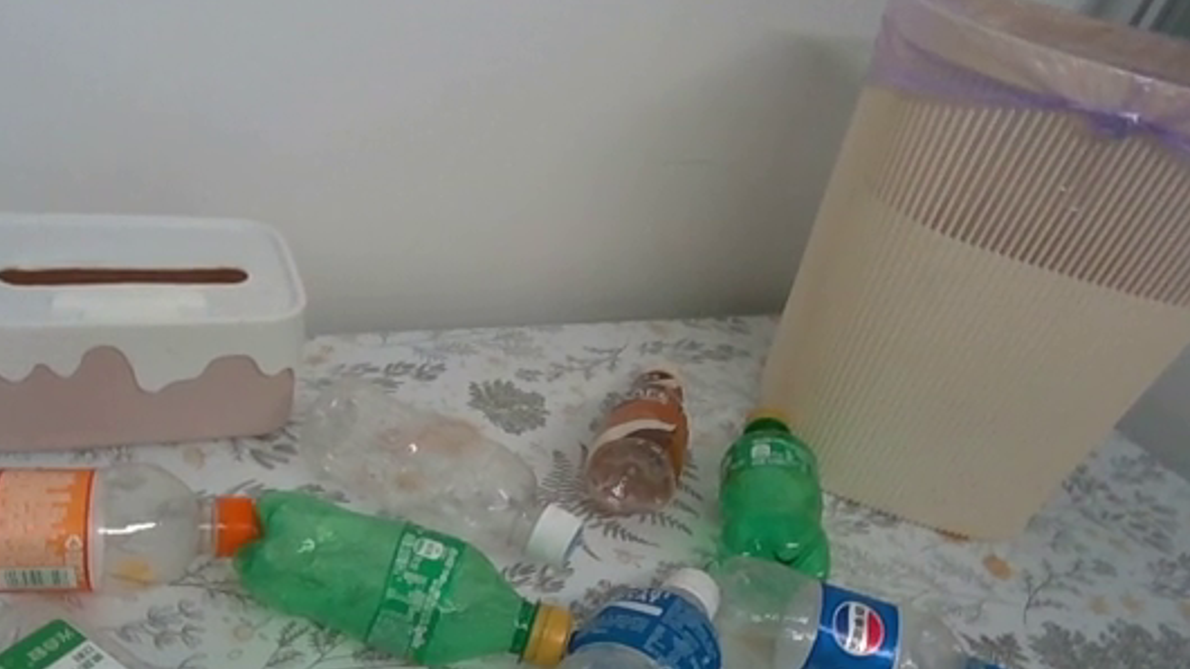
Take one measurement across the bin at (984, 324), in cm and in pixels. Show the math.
True size ≈ 35.6 cm
Edge pixels: (931, 527), (1102, 23)
Size in pixels = √((1102 - 931)² + (527 - 23)²) = 532 px
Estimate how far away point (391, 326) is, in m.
0.73
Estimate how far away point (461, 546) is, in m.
0.42
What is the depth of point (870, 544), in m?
0.58
